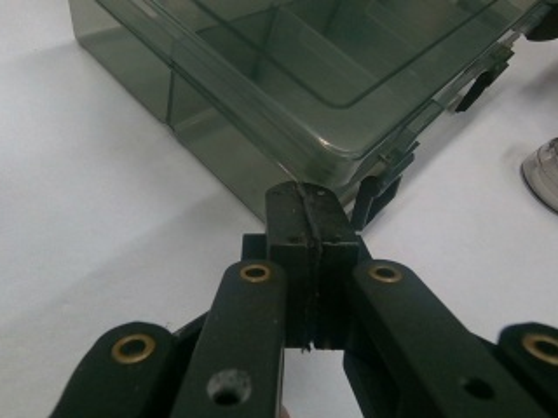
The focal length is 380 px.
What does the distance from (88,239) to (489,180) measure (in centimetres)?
18.2

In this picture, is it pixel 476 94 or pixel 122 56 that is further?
pixel 476 94

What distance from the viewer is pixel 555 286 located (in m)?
0.166

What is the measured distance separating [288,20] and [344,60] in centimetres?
2.8

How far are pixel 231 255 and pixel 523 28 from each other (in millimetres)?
197

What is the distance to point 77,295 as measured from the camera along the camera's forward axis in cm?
10.3

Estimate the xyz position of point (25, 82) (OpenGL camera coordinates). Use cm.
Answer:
(-9.5, 4.8, -13.6)

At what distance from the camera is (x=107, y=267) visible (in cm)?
11.0

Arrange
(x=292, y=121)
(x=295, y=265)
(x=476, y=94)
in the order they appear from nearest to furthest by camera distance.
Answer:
1. (x=295, y=265)
2. (x=292, y=121)
3. (x=476, y=94)

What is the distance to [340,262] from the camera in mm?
75

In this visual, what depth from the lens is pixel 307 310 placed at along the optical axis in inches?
2.98

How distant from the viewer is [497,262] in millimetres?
163

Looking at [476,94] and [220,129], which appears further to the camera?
[476,94]

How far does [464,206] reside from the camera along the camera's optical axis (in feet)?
0.576

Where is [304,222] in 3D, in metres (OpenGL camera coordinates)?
(0.005, -0.003, -0.082)

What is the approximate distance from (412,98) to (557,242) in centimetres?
11.3

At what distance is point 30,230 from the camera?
0.108 metres

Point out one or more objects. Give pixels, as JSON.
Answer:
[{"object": "box", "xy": [299, 79]}]
